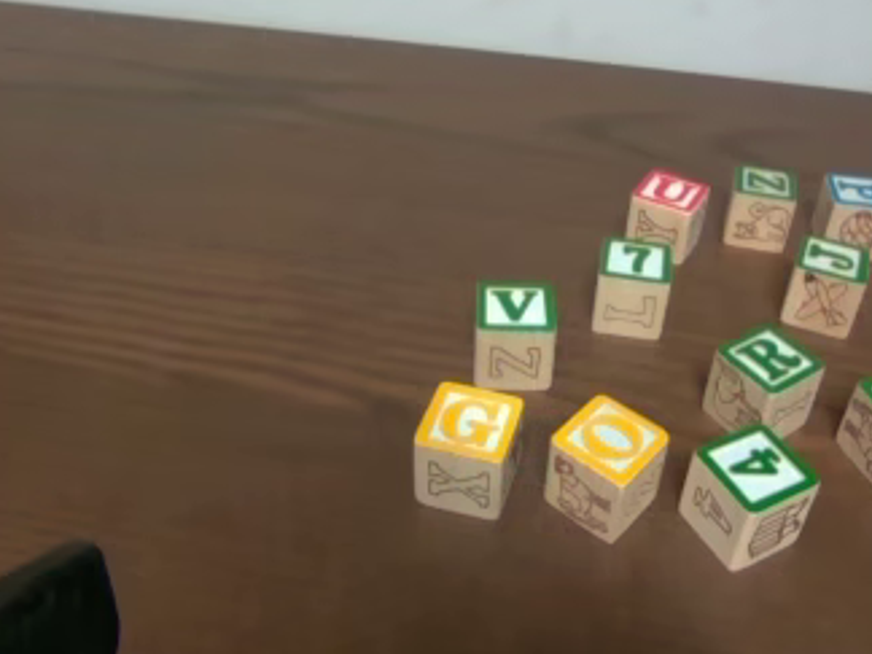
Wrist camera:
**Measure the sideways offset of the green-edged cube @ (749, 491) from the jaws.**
right by 6.8 centimetres

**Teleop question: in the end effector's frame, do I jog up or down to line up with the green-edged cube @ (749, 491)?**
down

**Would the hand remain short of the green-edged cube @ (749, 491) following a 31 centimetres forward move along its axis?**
no

